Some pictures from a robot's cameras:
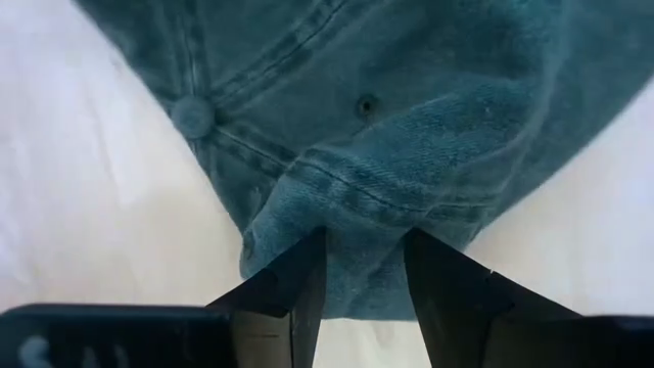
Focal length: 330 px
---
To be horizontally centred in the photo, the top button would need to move right.
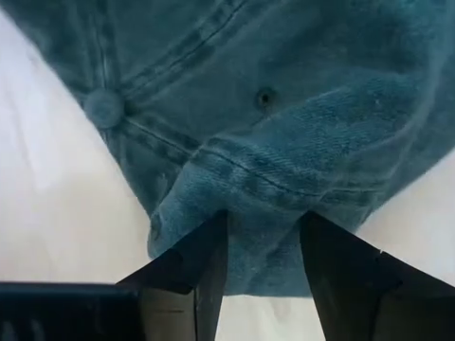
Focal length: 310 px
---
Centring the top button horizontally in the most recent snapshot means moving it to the right.
